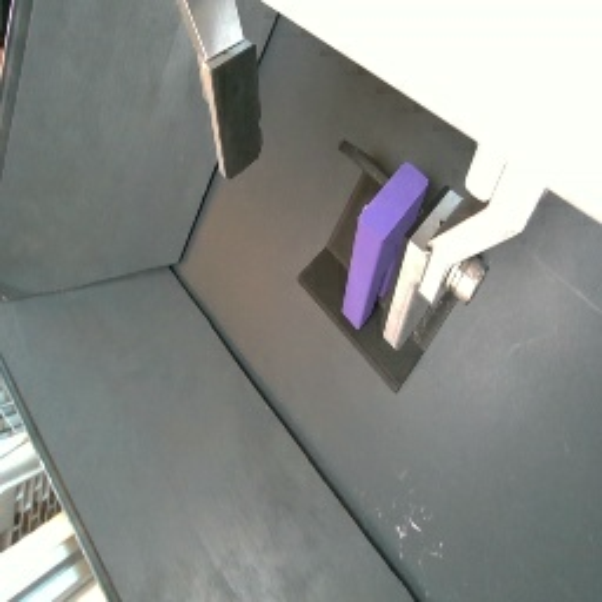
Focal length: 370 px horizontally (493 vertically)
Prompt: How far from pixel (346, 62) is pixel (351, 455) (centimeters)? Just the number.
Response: 29.0

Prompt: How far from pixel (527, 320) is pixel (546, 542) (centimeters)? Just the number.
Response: 13.7

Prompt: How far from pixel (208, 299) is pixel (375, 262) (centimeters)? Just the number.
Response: 26.4

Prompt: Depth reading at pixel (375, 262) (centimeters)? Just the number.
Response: 24.6

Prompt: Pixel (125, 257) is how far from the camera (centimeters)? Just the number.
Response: 45.5

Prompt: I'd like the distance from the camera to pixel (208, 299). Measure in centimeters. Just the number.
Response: 45.5

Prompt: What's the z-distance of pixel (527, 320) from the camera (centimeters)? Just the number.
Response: 29.1

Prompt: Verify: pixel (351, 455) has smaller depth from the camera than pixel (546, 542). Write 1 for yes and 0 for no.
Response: 0

